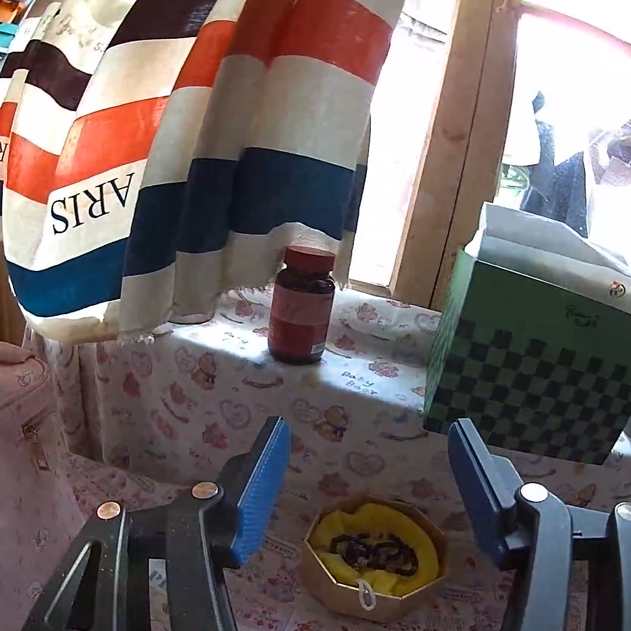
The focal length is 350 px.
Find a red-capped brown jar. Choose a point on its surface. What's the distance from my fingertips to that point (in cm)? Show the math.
Where the fingertips would meet: at (365, 424), depth ~ 13.1 cm
Red-capped brown jar: at (303, 313), depth ~ 29.5 cm
Forward = object depth - fingertip depth = 29.5 - 13.1 = 16.4 cm
Right of the fingertips ~ -5.4 cm
Down from the fingertips ~ -5.3 cm
Total distance = sqrt(forward**2 + right**2 + down**2) = sqrt(16.4**2 + (-5.4)**2 + (-5.3)**2) = 18.1 cm
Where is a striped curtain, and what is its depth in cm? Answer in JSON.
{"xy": [188, 111], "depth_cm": 18.6}
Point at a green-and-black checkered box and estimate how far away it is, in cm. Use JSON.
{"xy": [542, 386], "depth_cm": 22.7}
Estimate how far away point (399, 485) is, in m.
0.303
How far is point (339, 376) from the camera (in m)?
0.307
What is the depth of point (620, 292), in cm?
22.7
